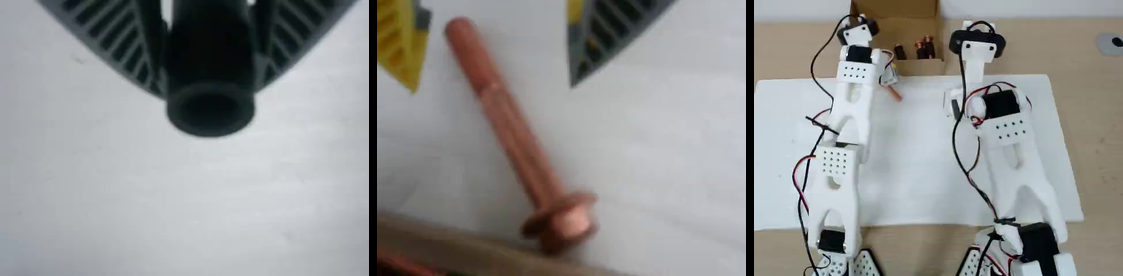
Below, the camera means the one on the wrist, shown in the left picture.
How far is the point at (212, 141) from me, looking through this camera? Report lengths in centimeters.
I'd estimate 23 centimeters.
